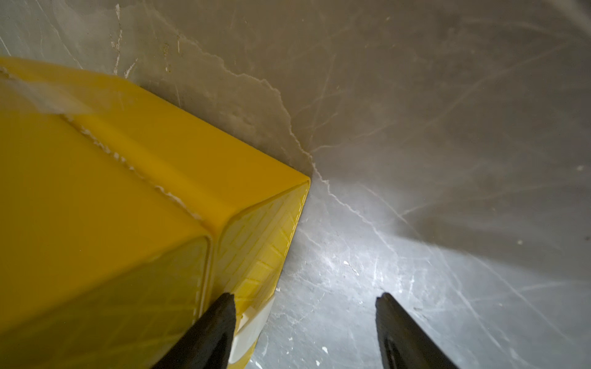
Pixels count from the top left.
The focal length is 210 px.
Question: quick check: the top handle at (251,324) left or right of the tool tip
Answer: Left

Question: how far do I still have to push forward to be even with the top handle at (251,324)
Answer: 0.027 m

